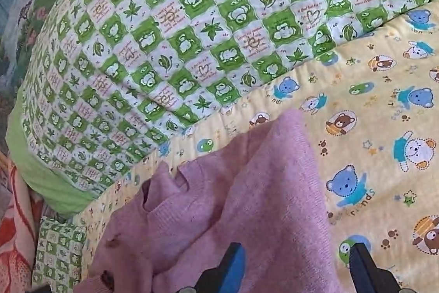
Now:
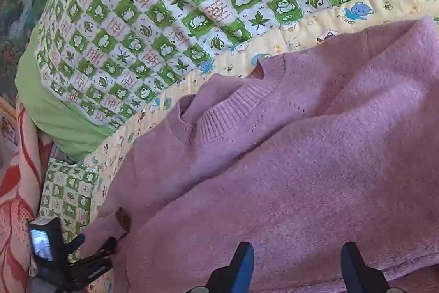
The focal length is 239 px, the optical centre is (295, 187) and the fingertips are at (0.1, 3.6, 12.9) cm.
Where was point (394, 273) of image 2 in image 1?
out of view
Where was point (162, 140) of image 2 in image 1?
[132, 219]
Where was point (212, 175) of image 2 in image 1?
[169, 258]
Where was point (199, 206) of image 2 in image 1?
[162, 282]
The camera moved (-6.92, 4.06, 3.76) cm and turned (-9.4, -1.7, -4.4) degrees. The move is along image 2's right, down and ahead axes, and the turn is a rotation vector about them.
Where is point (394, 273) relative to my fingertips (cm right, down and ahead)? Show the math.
In image 1: out of view, so can't triangulate
Depth by eye ~ 13.4 cm
Right of the camera ~ 6.2 cm
Down from the camera ~ 5.4 cm
From the fingertips = (right, down, depth) - fingertips = (6.2, 5.4, 13.4) - (0.1, 3.6, 12.9) = (6.1, 1.8, 0.5) cm
Is that point where the fingertips would close? no
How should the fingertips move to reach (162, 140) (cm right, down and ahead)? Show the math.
In image 1: (132, 219)
Lens distortion: too large to triangulate
Depth by eye ~ 28.4 cm
Right of the camera ~ -18.2 cm
Down from the camera ~ -6.4 cm
From the fingertips = (right, down, depth) - fingertips = (-18.2, -6.4, 28.4) - (0.1, 3.6, 12.9) = (-18.3, -10.0, 15.5) cm
Is that point where the fingertips would close? no
